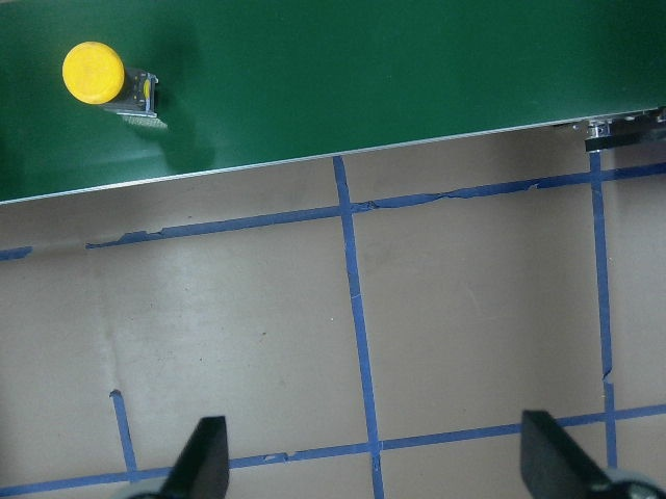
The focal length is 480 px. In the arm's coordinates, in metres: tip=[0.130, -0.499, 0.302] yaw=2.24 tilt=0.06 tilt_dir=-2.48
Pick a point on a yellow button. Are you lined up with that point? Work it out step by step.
Yellow button: pixel (94, 72)
Where the gripper would land: (348, 292)
Offset right in the picture ≈ -0.160 m
Offset up in the picture ≈ 0.166 m
Picture right, in the arm's axes = (cos(yaw), sin(yaw)) = (cos(2.24), sin(2.24)) = (-0.620, 0.784)
Picture up, in the arm's axes = (-sin(yaw), cos(yaw)) = (-0.784, -0.620)
Move = offset right × picture right + offset up × picture up = -0.160 × (-0.620, 0.784) + 0.166 × (-0.784, -0.620) = (-0.031, -0.228) m
Goal = tip + move = (0.130, -0.499) + (-0.031, -0.228) = (0.099, -0.727) m
Length of the move = √((-0.031)² + (-0.228)²) = 0.230 m
Lined up (within 0.02 m)? 0.230 ≥ 0.02, so no
